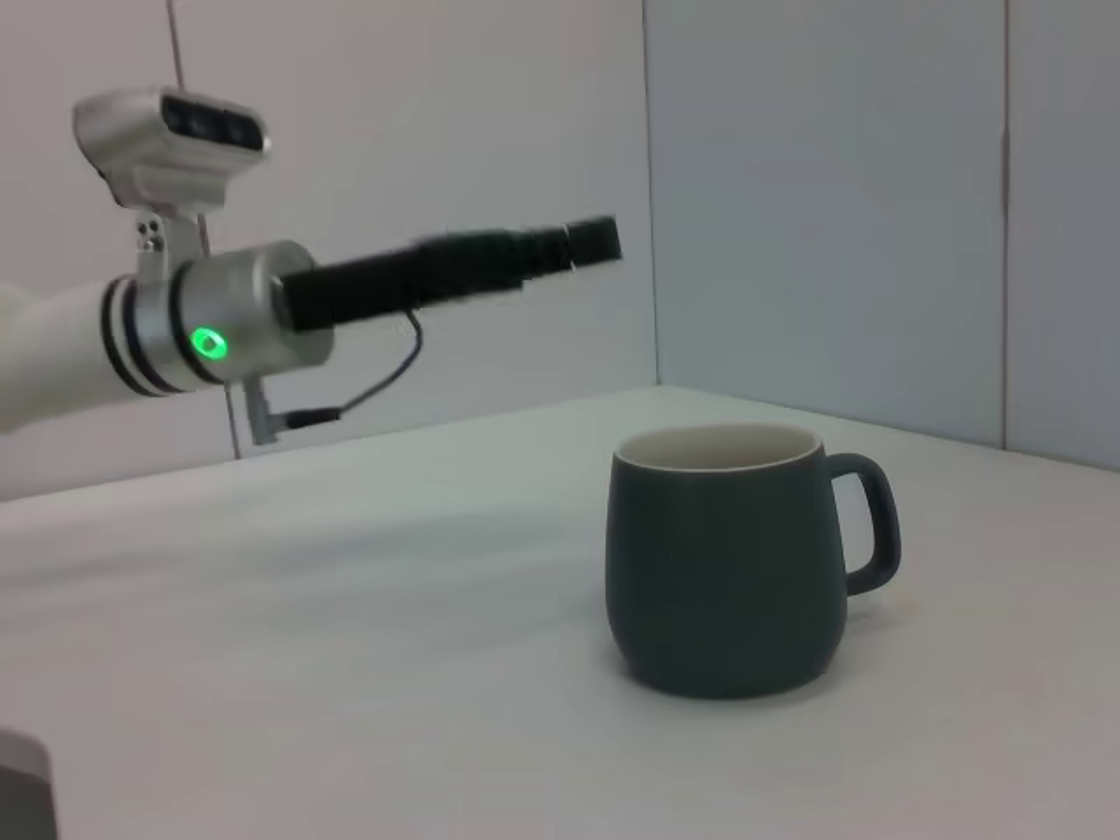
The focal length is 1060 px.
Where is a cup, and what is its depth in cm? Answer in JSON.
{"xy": [735, 562], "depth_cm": 38.3}
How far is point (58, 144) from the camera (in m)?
0.78
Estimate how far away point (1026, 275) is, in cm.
68.7
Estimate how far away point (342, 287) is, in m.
0.48
